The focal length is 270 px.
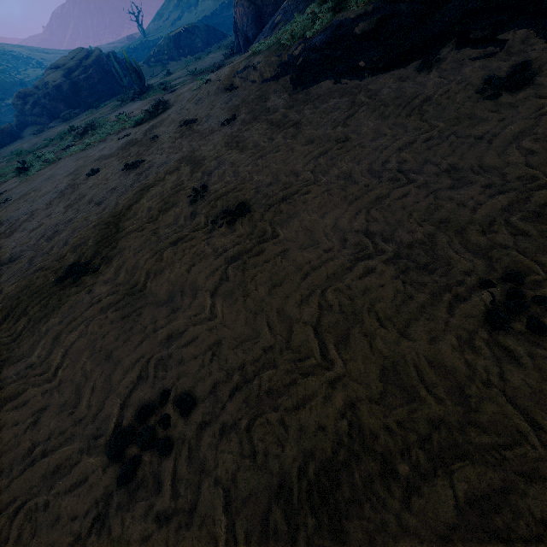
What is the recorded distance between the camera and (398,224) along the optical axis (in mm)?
3227

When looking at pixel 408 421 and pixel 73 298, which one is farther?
pixel 73 298

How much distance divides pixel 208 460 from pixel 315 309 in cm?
153

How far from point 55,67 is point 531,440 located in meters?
46.9

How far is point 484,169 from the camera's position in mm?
3373

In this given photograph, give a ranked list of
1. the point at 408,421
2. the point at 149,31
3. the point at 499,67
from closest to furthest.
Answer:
the point at 408,421, the point at 499,67, the point at 149,31

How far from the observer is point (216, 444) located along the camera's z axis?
2.13 m

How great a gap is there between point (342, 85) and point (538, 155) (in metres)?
5.28

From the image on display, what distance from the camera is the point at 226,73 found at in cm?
1103

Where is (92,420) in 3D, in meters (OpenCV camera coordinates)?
(-1.73, 1.41, 2.62)

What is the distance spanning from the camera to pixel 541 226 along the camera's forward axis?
2.60 meters

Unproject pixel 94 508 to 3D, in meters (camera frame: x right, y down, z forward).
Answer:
(-1.35, 1.77, 2.06)

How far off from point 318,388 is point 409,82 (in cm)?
625

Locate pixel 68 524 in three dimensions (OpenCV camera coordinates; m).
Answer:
(-1.51, 1.85, 2.02)

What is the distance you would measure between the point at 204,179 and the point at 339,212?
3.45m

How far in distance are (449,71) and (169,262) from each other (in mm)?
6134

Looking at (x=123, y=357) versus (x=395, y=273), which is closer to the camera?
(x=395, y=273)

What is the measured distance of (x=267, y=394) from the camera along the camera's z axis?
2287 millimetres

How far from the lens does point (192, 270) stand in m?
3.79

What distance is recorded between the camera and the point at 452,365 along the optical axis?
2012 millimetres

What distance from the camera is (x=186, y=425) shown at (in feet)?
7.53

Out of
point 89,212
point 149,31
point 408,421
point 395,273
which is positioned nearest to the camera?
point 408,421

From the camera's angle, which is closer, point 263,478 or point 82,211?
point 263,478
